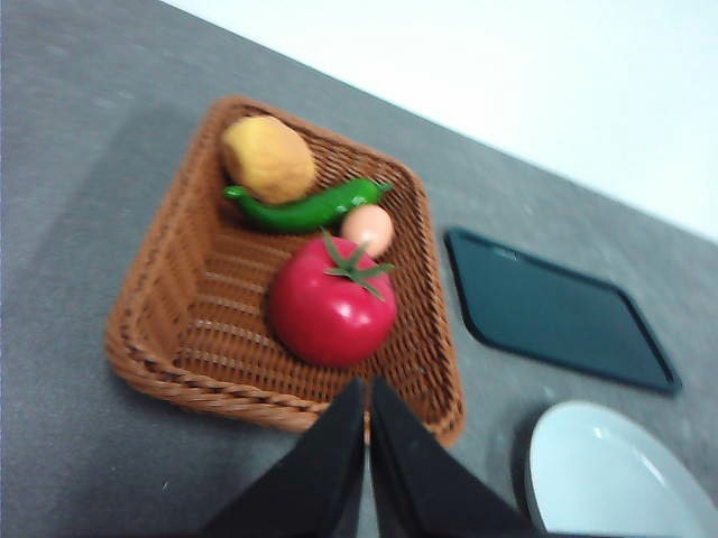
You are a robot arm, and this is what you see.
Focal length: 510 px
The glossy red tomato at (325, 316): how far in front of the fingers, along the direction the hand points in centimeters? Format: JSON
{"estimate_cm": 16.0}
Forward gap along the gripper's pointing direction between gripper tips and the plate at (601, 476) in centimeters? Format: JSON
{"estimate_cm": 21.1}
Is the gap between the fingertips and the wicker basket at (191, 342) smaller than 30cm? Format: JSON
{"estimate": true}
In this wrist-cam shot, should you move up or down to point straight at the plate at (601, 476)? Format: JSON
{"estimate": "down"}
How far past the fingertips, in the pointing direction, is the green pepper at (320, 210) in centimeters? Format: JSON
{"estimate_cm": 30.4}
